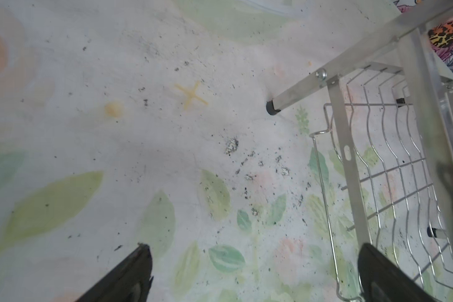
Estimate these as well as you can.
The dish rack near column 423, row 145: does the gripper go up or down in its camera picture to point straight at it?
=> Up.
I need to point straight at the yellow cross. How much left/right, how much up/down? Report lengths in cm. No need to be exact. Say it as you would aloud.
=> Left: six centimetres, then up: three centimetres.
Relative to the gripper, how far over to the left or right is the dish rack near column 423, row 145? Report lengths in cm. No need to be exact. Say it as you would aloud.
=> Right: nine centimetres.
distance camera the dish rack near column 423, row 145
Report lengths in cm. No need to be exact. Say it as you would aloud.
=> Twelve centimetres.
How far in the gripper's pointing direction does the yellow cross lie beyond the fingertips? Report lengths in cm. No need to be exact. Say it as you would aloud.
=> Thirteen centimetres.
